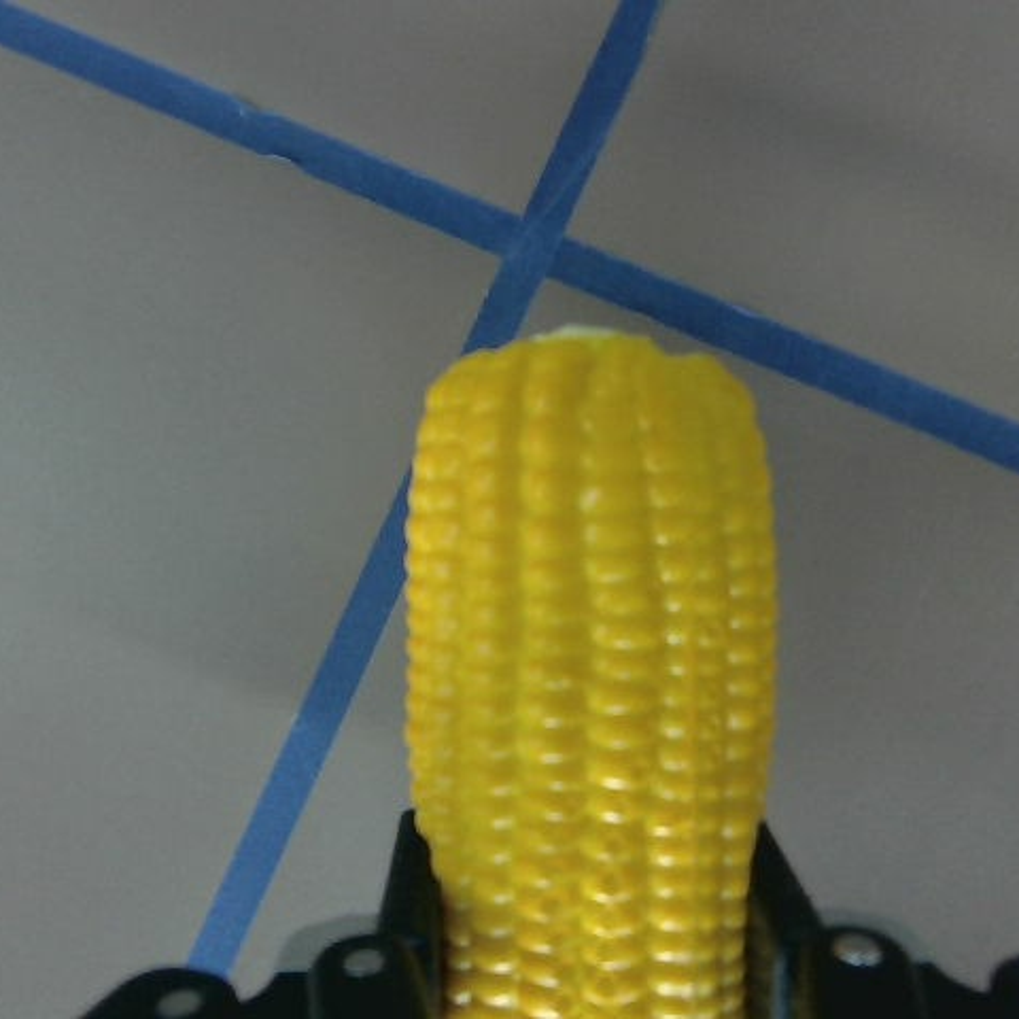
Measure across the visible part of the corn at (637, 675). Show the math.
Actual size: about 5.0 cm
Opposite edges: (408, 675), (771, 675)
Size in the image = 771 - 408 = 363 px
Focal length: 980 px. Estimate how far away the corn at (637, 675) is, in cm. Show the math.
Distance from the camera = focal length * actual size / size in the image = 980 * 5.0 / 363 = 13.5 cm
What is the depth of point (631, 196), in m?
0.214
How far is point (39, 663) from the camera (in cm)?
22.2
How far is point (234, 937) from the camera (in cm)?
21.6
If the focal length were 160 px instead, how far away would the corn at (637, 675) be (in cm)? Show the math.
Distance from the camera = focal length * actual size / size in the image = 160 * 5.0 / 363 = 2.2 cm
